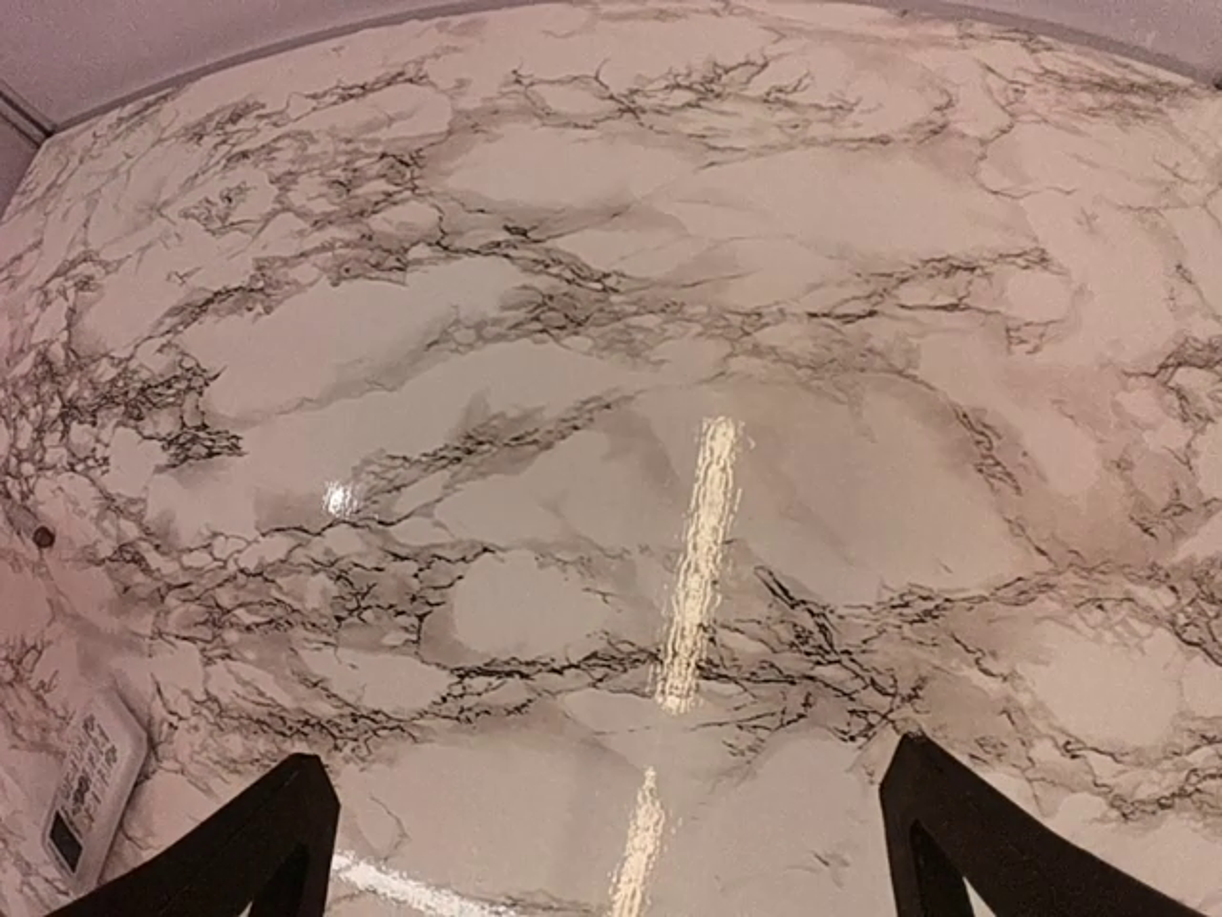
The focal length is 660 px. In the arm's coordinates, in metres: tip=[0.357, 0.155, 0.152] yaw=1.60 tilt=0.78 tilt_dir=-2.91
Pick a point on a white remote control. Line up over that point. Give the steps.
White remote control: pixel (107, 746)
Spot straight below the gripper: (681, 706)
Error right in the image ≈ -0.296 m
Error up in the image ≈ -0.049 m
Image right, in the arm's axes = (cos(yaw), sin(yaw)) = (cos(1.60), sin(1.60)) = (-0.029, 1.000)
Image up, in the arm's axes = (-sin(yaw), cos(yaw)) = (-1.000, -0.029)
Move = error right * image right + error up * image up = -0.296 * (-0.029, 1.000) + (-0.049) * (-1.000, -0.029) = (0.058, -0.295) m
New position = tip + move = (0.357, 0.155) + (0.058, -0.295) = (0.415, -0.140) m
Distance to move = sqrt(0.058^2 + (-0.295)^2) = 0.301 m
Lined up to begin with (within 0.02 m)? 0.301 >= 0.02, so no
